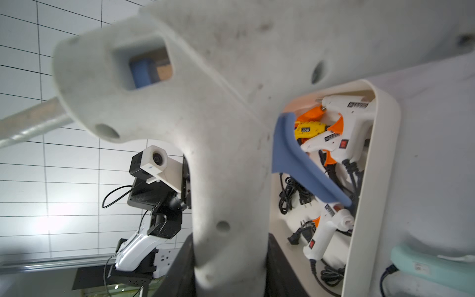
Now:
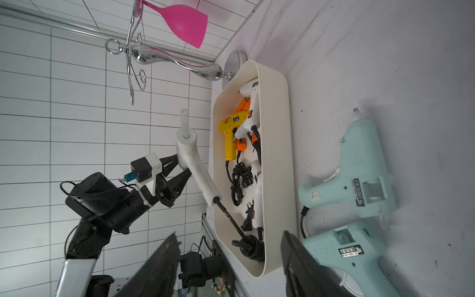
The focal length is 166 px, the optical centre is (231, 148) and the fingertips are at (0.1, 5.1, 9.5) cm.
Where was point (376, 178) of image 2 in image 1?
out of view
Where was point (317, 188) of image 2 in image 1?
[428, 263]
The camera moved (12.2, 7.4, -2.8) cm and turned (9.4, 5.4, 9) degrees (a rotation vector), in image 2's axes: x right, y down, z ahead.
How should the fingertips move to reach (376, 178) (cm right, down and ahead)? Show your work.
Same point in image 1: out of view, so can't triangulate
Depth ≈ 17.9 cm
Right of the camera ≈ 15.7 cm
Down from the camera ≈ 3.0 cm
Offset = (right, down, depth) − fingertips = (15.7, 3.0, 17.9) − (0.1, 5.1, 9.5) = (15.6, -2.1, 8.4) cm
Between the fingers? no
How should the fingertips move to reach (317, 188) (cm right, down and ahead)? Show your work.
Same point in image 1: (428, 263)
Lens distortion: small
Corrected for the turn = (428, 263) rotated by (-9.4, -5.4, -9) degrees = (430, 259)
Parallax in x = 430 − 317 = 113 px
Pixels from centre = 430 − 231 = 199 px
Depth = (focal length × move right − pixels from centre × move ahead) / parallax = (166 × 12.2 − 199 × (-2.8)) / 113 = (2025.2 − (-557.2)) / 113 = 2582.4 / 113 = 22.9 cm
Right of the camera ≈ 11.9 cm
Down from the camera ≈ 5.2 cm
Offset = (right, down, depth) − fingertips = (11.9, 5.2, 22.9) − (0.1, 5.1, 9.5) = (11.8, 0.1, 13.4) cm
Between the fingers? no
